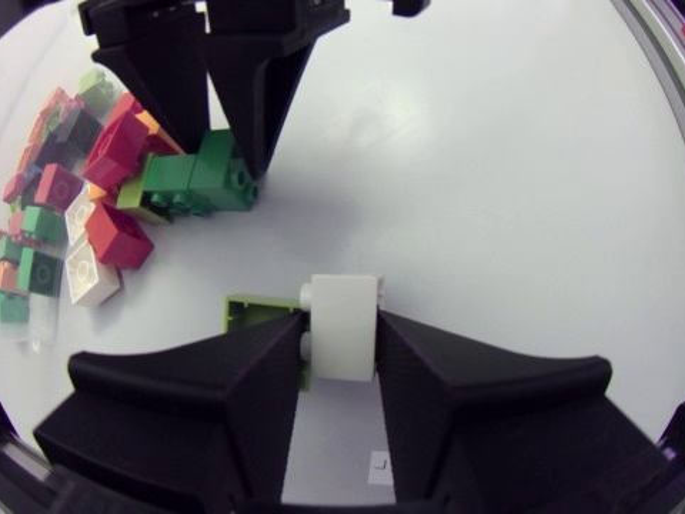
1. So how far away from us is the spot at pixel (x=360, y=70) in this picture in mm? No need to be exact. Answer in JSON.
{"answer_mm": 170}
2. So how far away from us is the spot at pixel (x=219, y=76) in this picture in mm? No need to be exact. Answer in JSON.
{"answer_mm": 87}
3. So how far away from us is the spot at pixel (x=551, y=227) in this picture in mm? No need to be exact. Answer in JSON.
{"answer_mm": 134}
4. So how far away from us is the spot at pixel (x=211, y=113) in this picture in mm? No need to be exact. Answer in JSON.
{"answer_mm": 182}
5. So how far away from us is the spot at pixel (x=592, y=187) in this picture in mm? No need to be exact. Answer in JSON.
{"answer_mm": 133}
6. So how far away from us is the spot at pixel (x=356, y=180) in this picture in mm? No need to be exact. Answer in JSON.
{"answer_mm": 155}
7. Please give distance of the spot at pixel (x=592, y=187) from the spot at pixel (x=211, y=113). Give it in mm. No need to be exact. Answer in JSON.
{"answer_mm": 232}
